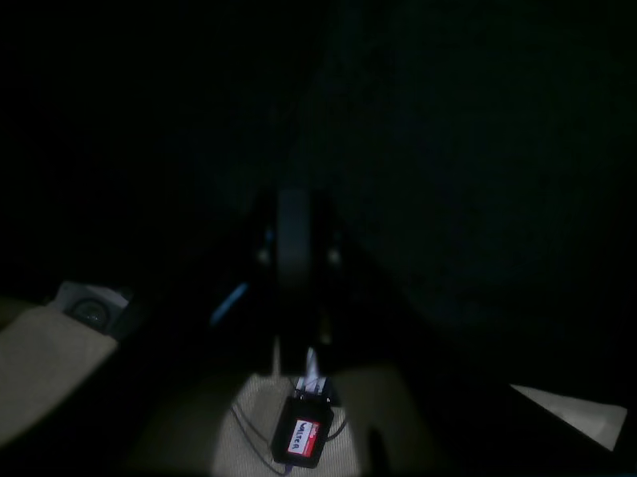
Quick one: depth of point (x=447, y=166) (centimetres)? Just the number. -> 15.8
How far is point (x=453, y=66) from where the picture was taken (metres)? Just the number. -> 0.154
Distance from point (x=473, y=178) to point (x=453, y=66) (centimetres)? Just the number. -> 4.0
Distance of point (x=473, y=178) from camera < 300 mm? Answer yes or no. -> yes
